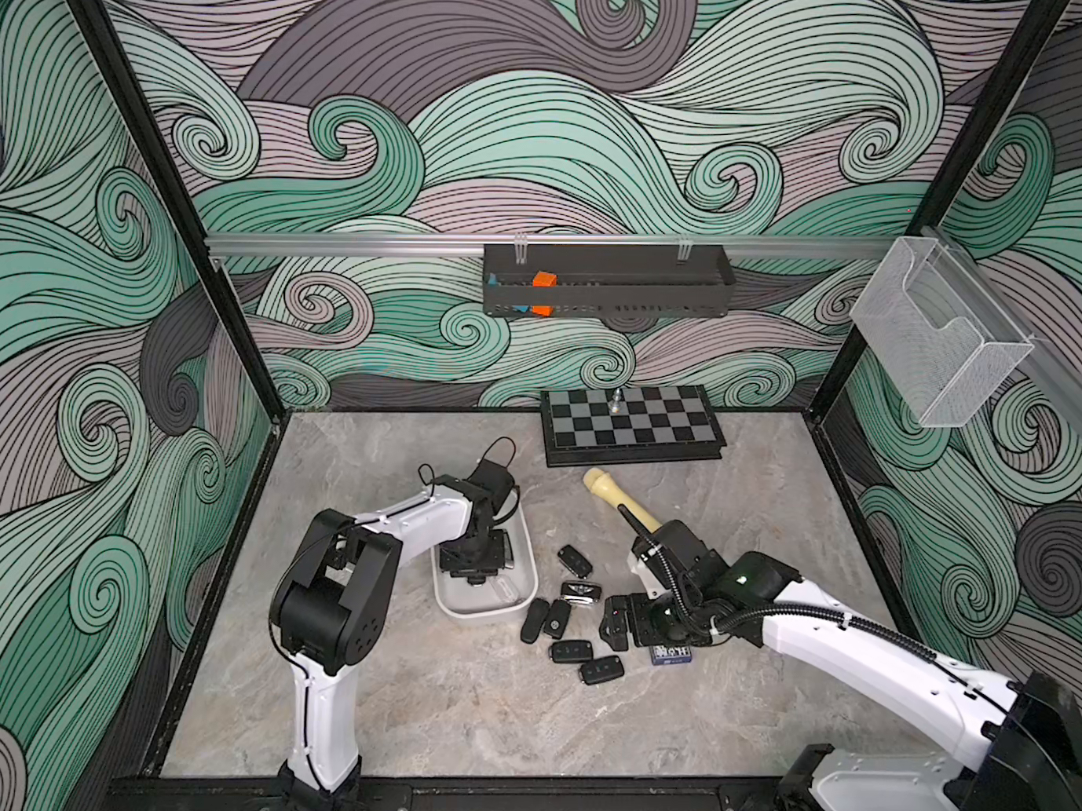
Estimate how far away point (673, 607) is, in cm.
66.8
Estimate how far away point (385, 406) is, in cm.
127.6
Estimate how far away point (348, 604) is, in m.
0.525
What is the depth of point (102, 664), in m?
0.762
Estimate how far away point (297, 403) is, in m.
1.266
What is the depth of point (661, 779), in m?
0.786
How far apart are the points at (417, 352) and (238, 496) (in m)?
0.457
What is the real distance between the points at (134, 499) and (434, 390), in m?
0.588
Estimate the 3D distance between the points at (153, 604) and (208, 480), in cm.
23.7
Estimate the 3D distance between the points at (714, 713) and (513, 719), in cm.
29.5
